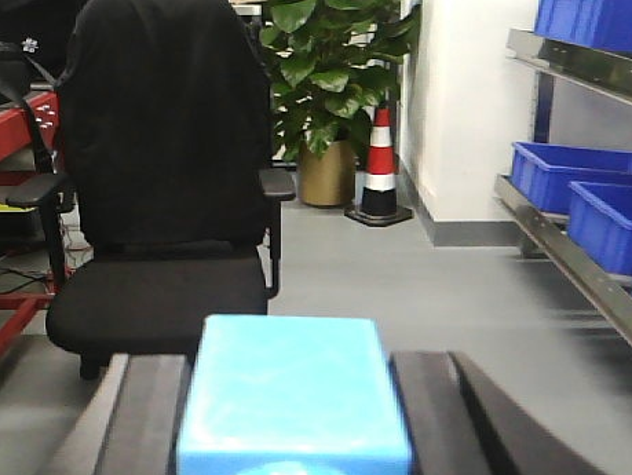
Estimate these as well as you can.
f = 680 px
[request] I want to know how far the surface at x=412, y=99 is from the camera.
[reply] Looks like 308 cm.
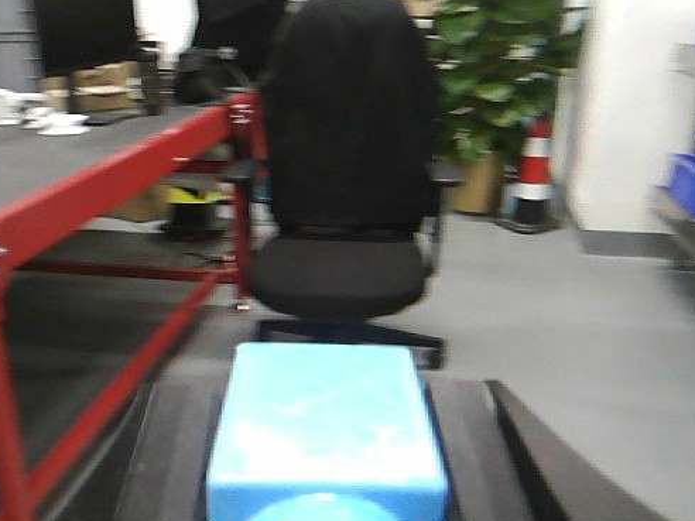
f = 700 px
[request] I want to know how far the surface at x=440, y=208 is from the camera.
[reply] Looks like 190 cm.
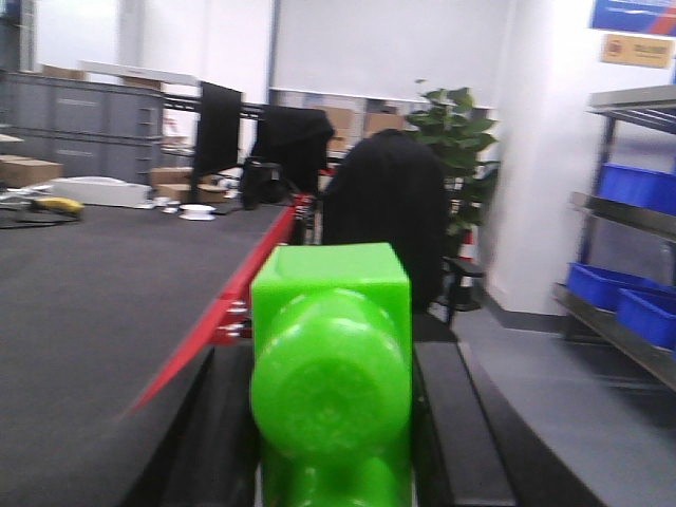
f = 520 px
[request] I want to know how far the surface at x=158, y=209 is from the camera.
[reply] Looks like 188 cm.
